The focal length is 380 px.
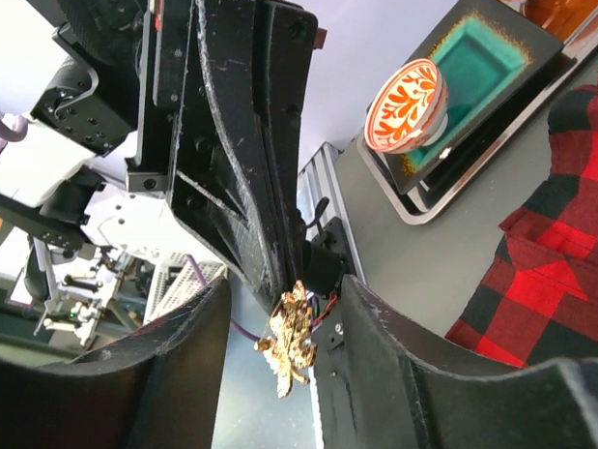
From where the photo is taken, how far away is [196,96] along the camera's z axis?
0.514ft

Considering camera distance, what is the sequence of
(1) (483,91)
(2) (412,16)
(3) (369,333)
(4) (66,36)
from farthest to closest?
(2) (412,16) > (1) (483,91) > (4) (66,36) > (3) (369,333)

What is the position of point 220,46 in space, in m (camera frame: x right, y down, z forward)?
(-0.029, -0.065, 0.139)

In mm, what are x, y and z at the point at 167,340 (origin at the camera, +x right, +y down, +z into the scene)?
(-29, 26, 83)

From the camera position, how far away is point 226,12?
13.7 cm

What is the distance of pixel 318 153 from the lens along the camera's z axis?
2.480ft

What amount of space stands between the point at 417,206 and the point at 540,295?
185 millimetres

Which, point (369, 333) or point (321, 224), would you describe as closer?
point (369, 333)

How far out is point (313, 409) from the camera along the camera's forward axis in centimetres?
46.0

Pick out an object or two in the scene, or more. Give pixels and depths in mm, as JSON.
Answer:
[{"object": "brooch", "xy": [288, 344], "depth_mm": 130}]

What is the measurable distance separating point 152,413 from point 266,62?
130 millimetres

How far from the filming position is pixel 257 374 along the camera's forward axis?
611 millimetres

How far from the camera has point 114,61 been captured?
0.229 m

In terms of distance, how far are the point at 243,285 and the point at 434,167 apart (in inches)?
19.83

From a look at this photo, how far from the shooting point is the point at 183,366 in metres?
0.085

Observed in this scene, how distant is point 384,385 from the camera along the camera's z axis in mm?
87

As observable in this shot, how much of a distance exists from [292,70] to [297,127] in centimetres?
2.3

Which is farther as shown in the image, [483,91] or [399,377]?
[483,91]
